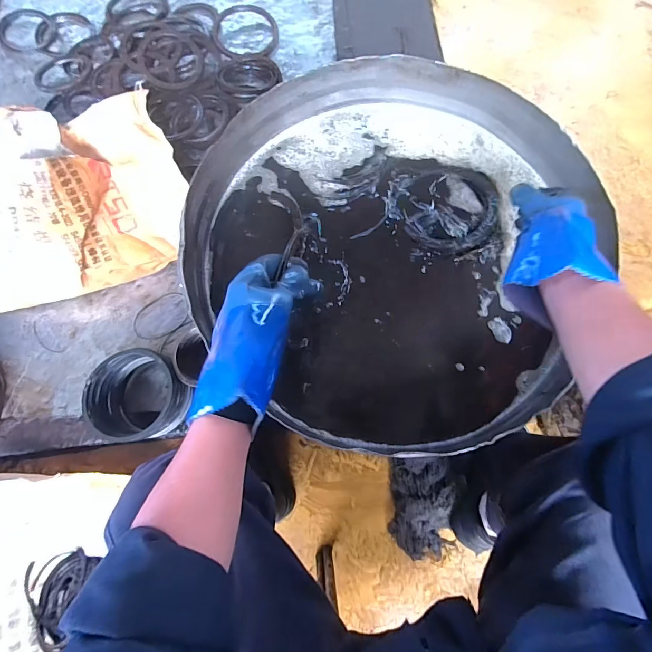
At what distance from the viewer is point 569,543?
1.158ft

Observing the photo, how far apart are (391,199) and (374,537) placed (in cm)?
63.2

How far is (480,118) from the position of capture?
22.32 inches

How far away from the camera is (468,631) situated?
0.401 metres

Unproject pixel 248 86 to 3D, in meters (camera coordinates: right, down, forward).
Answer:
(-0.186, -0.579, 0.873)

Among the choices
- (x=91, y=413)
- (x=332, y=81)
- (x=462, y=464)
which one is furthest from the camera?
(x=462, y=464)

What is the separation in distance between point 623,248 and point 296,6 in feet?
3.319

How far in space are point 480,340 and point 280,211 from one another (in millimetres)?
352

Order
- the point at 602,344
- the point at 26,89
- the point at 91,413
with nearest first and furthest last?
1. the point at 602,344
2. the point at 91,413
3. the point at 26,89

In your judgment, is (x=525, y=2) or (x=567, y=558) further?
(x=525, y=2)

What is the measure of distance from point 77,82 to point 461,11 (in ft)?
3.287

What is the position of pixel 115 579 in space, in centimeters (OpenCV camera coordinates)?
(-14.1, 16.9, 25.6)

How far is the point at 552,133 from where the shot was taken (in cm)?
50.8

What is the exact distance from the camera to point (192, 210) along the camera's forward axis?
482mm

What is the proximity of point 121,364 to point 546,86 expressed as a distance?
1174mm

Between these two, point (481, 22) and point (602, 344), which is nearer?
point (602, 344)

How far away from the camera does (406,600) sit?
710 millimetres

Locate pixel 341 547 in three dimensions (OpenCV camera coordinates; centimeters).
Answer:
(3.0, 42.8, 73.6)

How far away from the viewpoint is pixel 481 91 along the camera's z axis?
531 mm

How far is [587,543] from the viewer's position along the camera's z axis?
0.340 metres

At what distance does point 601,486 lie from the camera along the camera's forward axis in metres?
0.285

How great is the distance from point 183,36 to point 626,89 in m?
1.092

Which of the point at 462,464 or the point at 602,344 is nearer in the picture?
the point at 602,344
